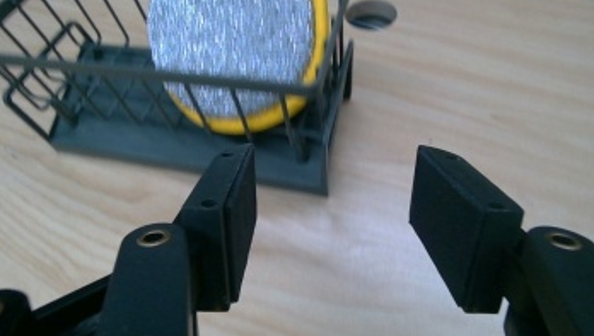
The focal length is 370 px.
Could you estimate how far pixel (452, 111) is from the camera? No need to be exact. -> 28 cm.
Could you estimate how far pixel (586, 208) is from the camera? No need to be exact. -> 23 cm.
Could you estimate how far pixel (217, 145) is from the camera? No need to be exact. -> 26 cm.
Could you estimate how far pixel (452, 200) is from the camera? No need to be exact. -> 8 cm.
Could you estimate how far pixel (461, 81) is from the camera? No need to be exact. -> 30 cm.
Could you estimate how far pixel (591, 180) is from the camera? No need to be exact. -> 24 cm.
